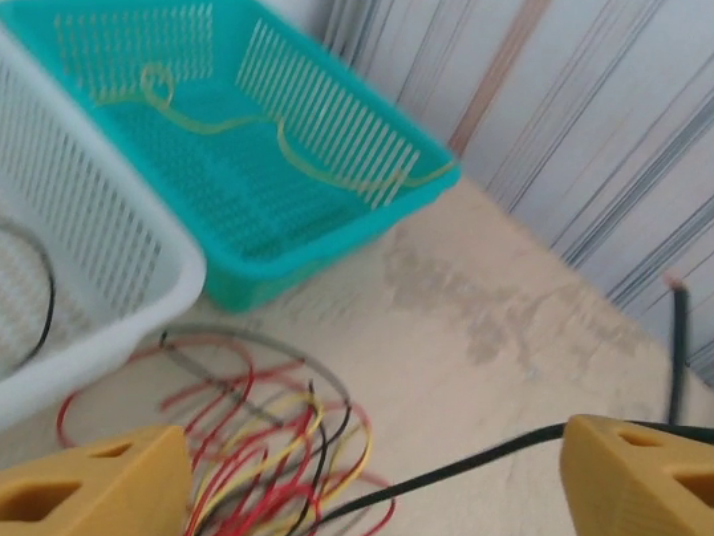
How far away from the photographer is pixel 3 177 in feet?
1.375

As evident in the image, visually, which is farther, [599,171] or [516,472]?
[599,171]

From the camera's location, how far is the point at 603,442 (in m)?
0.078

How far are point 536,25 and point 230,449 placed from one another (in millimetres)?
566

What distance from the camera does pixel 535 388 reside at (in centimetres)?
47.4

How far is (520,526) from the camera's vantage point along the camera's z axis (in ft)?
1.257

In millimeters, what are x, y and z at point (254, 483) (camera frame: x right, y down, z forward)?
(-67, 141, 342)

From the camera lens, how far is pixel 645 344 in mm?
567

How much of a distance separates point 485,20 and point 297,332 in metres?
0.472

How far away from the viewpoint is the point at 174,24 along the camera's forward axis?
1.759 feet

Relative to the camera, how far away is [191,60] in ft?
1.885

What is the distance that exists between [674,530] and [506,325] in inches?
18.42

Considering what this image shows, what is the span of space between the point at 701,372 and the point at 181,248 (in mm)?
619

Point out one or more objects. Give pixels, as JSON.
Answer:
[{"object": "yellow cable", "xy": [279, 137]}]

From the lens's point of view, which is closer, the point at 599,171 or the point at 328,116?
the point at 328,116

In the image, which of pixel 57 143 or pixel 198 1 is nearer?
pixel 57 143

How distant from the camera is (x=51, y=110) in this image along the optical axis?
0.365 metres

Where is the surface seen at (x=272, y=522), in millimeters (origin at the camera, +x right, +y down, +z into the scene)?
(-53, 161, 332)
